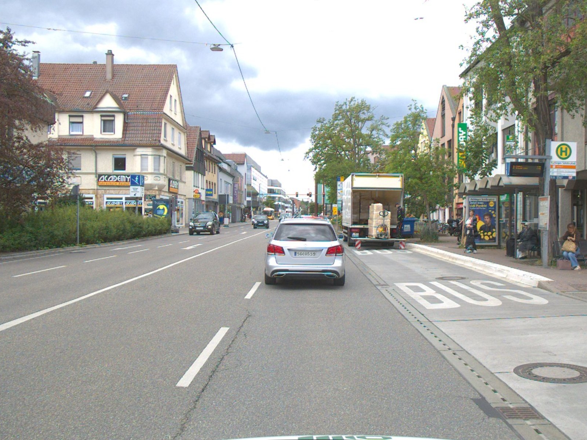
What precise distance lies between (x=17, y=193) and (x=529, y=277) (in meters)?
18.8

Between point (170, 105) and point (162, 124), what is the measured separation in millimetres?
4355

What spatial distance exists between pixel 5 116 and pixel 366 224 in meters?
16.3

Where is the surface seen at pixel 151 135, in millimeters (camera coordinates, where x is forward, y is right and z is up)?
(52809, -12533, 7096)

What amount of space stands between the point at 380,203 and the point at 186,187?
129 feet

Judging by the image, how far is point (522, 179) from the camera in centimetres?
1948

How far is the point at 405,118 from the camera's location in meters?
35.7

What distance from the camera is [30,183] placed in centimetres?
2591

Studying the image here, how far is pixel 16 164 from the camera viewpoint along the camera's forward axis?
76.9 feet

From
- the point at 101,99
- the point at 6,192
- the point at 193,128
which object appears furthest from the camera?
the point at 193,128

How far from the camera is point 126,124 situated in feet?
174

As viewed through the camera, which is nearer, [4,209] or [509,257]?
[509,257]

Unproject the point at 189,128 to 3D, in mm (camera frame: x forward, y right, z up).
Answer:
(73031, -12715, 10680)

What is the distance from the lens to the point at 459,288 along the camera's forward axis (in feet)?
41.3

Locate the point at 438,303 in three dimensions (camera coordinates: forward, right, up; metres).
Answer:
(10.57, 2.60, -1.44)

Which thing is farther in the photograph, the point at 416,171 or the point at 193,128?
the point at 193,128

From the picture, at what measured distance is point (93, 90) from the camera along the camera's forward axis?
5603cm

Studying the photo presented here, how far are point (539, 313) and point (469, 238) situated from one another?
12914 millimetres

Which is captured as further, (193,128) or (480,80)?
(193,128)

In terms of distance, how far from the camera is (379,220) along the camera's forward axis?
89.6 feet

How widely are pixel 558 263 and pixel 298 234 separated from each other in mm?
7748

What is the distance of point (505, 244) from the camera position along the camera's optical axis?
2525cm

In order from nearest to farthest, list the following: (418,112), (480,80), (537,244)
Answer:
(480,80) < (537,244) < (418,112)
